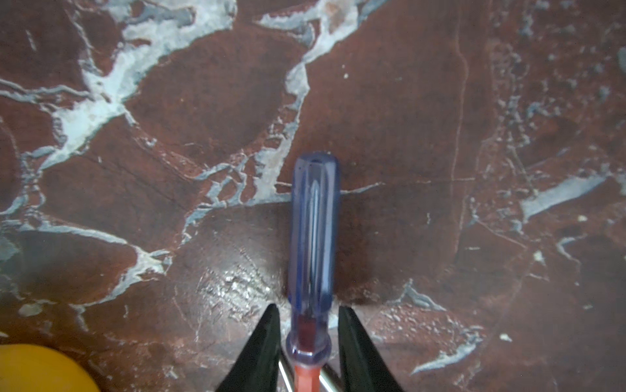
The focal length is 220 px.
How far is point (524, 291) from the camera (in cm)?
10.2
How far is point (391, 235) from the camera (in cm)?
9.9
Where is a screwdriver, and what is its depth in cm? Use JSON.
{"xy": [316, 172], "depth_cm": 8.0}
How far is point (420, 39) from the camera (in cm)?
8.5
